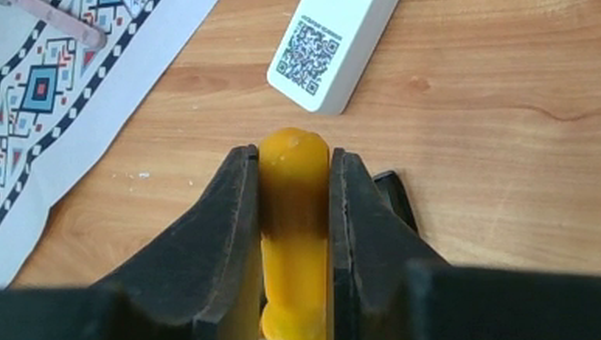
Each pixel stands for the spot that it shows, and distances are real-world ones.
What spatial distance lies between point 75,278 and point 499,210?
0.884 feet

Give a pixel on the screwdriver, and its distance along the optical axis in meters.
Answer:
[294,260], 0.145 meters

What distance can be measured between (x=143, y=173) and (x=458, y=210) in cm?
18.9

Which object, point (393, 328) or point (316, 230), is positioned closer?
point (393, 328)

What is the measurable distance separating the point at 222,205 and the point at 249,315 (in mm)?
19

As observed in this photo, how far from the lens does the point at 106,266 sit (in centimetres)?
39.7

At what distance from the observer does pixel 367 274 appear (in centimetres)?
8.2

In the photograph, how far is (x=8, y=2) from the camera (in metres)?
0.47

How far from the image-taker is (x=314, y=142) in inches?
5.45

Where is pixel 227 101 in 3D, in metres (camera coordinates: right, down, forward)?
(-0.038, -0.036, 0.343)

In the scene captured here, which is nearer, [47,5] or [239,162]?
[239,162]

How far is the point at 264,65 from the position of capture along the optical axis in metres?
0.33

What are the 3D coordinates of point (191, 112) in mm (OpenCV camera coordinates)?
(-59, -31, 358)

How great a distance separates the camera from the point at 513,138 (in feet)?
0.83

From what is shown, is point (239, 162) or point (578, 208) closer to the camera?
point (239, 162)

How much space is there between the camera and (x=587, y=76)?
237mm

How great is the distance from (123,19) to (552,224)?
10.69 inches

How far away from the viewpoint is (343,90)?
28.7 cm
